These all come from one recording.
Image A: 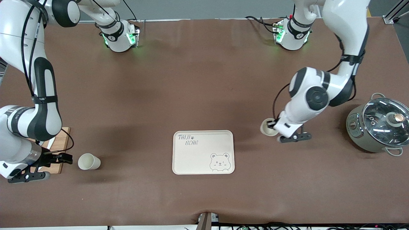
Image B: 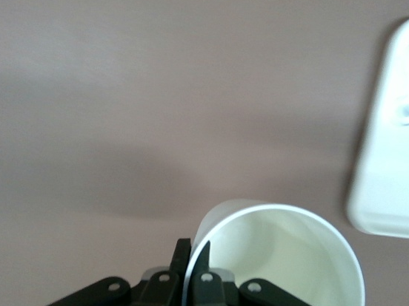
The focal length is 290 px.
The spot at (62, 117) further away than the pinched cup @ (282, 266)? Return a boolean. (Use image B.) True
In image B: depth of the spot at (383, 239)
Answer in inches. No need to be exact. Around 12 inches.
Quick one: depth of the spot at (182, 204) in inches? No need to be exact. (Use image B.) Around 12 inches.
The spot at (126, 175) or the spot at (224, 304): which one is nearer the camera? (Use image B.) The spot at (224, 304).
